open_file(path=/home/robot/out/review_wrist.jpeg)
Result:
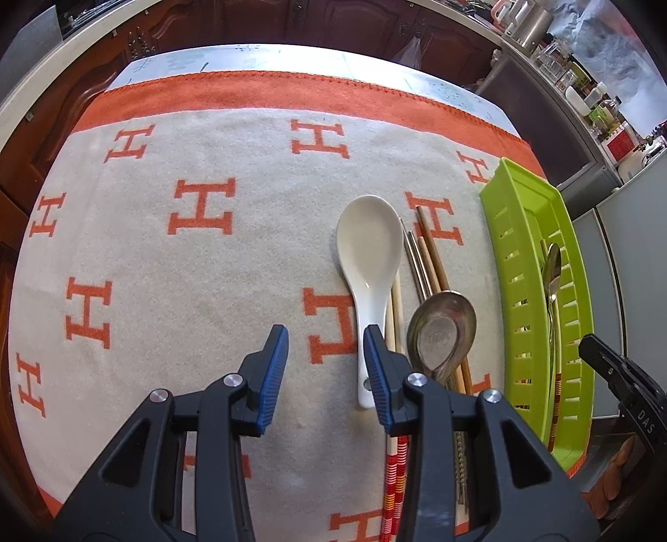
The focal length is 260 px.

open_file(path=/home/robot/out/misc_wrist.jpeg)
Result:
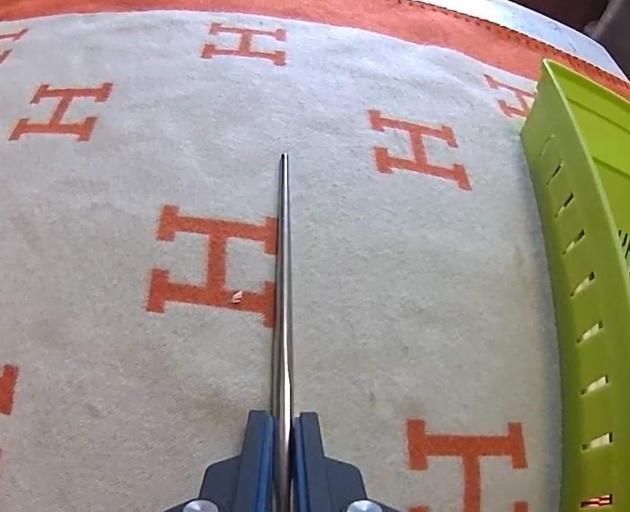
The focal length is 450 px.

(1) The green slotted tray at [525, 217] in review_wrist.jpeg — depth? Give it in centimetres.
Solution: 15.5 cm.
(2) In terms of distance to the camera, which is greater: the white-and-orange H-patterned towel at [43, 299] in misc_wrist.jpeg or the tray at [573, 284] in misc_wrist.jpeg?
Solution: The tray.
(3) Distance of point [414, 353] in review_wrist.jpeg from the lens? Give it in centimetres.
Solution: 14.0 cm.
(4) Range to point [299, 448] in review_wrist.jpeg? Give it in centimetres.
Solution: 11.6 cm.
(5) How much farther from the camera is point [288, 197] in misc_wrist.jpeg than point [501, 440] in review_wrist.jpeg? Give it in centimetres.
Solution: 13.0 cm.
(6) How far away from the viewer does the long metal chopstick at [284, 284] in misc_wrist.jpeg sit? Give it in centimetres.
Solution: 15.2 cm.
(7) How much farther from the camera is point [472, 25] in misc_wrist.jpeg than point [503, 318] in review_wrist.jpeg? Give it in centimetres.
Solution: 13.3 cm.
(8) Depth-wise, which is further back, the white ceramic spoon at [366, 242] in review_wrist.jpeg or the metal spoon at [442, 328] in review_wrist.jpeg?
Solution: The white ceramic spoon.
